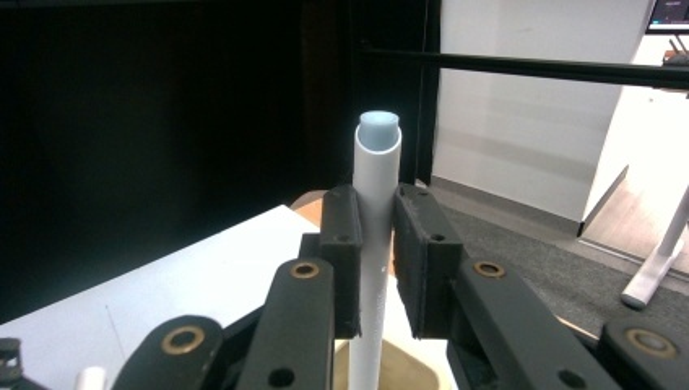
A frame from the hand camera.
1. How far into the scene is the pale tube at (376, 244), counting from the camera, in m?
0.11
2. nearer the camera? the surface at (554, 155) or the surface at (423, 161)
surface at (554, 155)
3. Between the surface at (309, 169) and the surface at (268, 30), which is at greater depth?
surface at (309, 169)
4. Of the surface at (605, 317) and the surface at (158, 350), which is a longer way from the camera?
surface at (605, 317)
